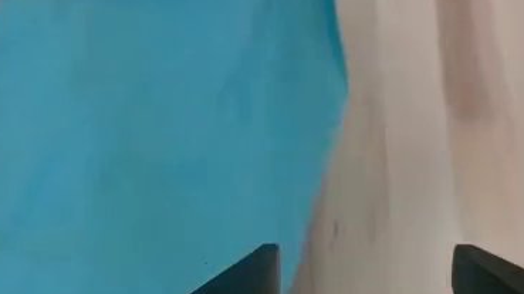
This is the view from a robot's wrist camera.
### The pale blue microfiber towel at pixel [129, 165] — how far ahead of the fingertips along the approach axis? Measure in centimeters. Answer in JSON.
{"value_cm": 22.2}

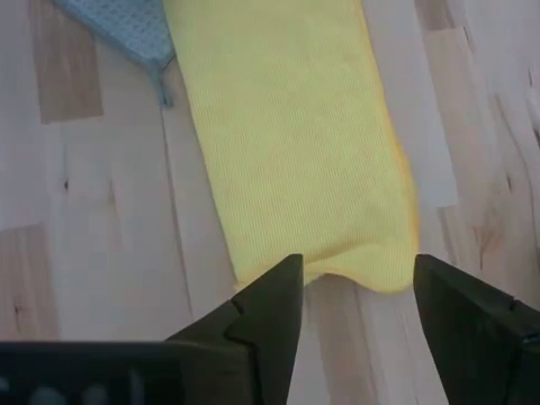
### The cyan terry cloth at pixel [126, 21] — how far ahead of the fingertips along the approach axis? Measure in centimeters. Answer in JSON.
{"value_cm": 22.1}

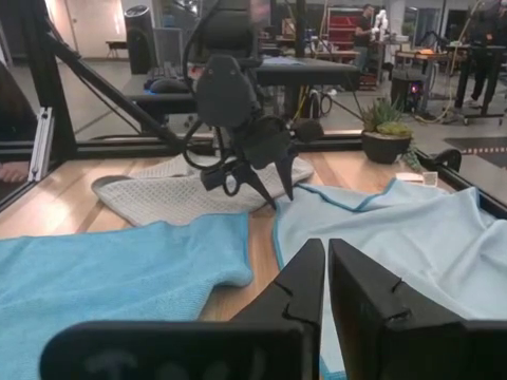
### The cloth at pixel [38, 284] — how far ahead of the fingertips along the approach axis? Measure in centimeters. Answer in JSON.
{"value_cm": 19.9}

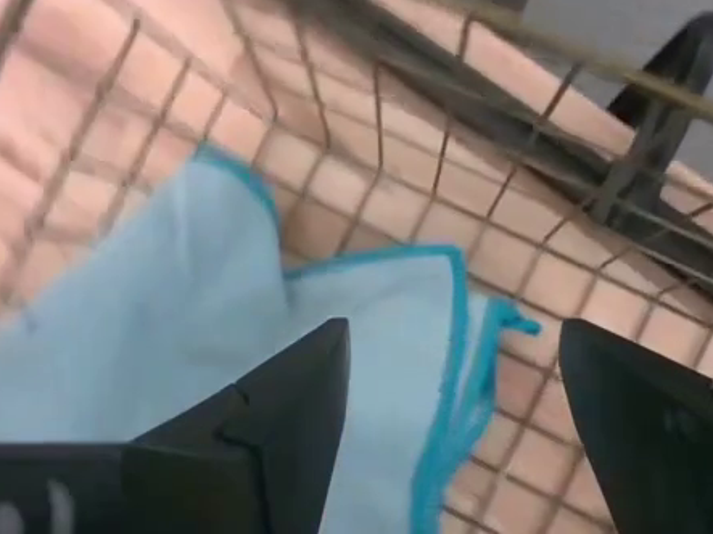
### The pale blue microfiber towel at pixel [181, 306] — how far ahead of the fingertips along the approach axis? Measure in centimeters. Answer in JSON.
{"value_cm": 10.2}

